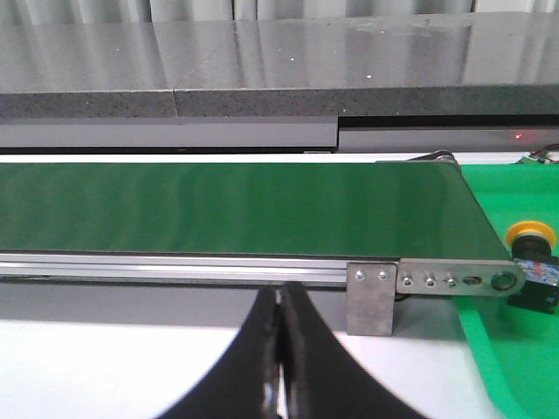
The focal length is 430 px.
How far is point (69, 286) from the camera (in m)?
0.398
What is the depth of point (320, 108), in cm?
57.7
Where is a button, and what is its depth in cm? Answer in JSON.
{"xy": [533, 266], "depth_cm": 34.2}
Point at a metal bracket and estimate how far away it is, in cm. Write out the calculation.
Pixel: (371, 298)
Edges: (346, 298), (394, 300)
Span in the image = sqrt((394 - 346)^2 + (300 - 298)^2) = 48 px
True span ≈ 3.4 cm
Distance from the camera = focal length * true span / span in the image = 430 * 3.4 / 48 = 30.5 cm
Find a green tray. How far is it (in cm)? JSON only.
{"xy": [511, 367], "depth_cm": 29.8}
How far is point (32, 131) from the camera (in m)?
0.639
